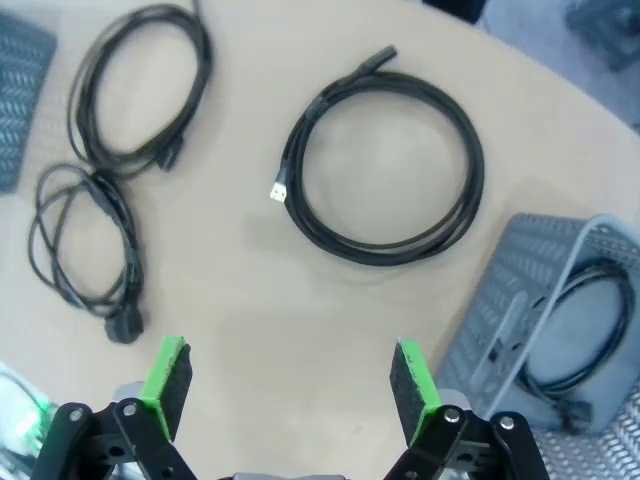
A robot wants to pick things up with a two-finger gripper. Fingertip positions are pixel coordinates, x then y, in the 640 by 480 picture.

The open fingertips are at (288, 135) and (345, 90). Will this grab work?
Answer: No

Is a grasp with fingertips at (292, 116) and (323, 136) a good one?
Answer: Yes

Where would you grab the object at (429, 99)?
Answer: [[392, 227], [396, 274]]

